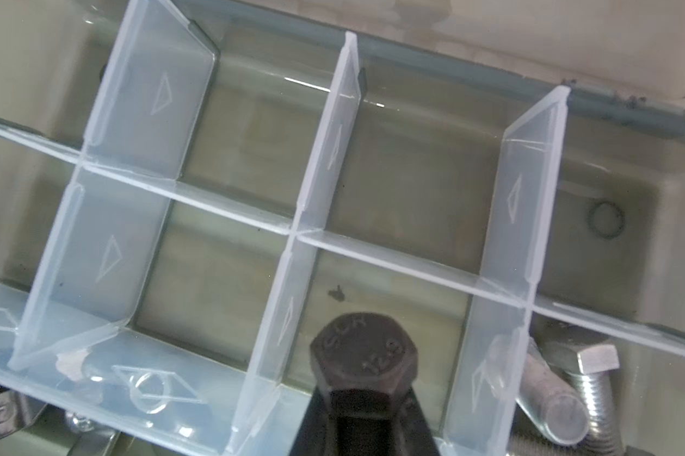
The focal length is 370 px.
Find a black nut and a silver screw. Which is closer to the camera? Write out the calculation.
Black nut: pixel (364, 353), depth ≈ 8.1 cm
Silver screw: pixel (579, 350), depth ≈ 13.3 cm
Comparison: 8.1 < 13.3
Closer: black nut
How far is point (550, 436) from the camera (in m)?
0.108
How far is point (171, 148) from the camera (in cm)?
16.0
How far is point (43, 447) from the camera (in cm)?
16.0
